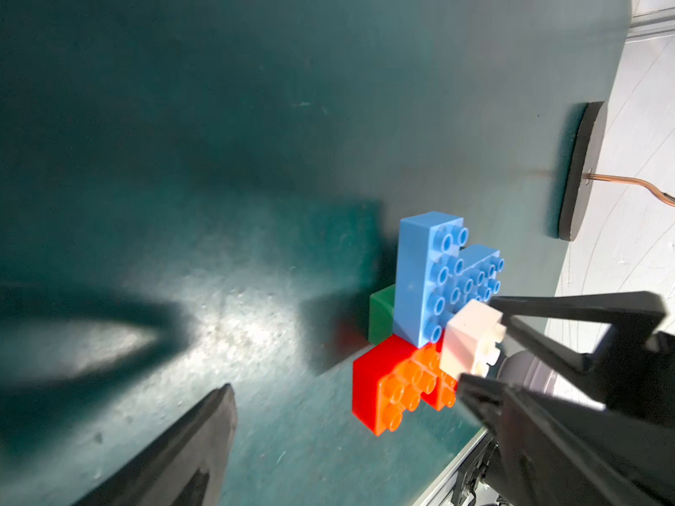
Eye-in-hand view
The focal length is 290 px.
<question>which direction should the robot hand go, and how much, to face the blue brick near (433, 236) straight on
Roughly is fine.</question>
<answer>Translate 3 cm to the right and 3 cm up.</answer>
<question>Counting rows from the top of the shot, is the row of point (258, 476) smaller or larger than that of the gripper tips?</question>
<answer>The row number is larger for point (258, 476).</answer>
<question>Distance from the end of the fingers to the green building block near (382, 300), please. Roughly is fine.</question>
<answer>The fingertips are 7 cm from the green building block near (382, 300).</answer>
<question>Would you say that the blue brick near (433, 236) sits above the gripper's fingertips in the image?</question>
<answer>Yes.</answer>
